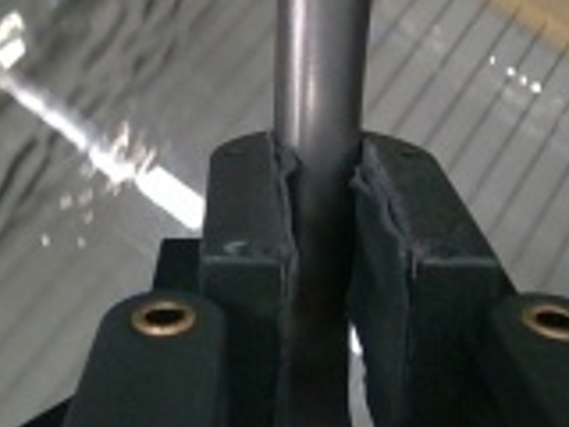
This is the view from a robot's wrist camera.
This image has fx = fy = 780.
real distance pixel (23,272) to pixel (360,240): 5.7 in
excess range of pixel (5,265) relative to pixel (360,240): 4.7 in
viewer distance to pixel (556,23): 10.4 in
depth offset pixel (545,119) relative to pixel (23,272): 1.7 in
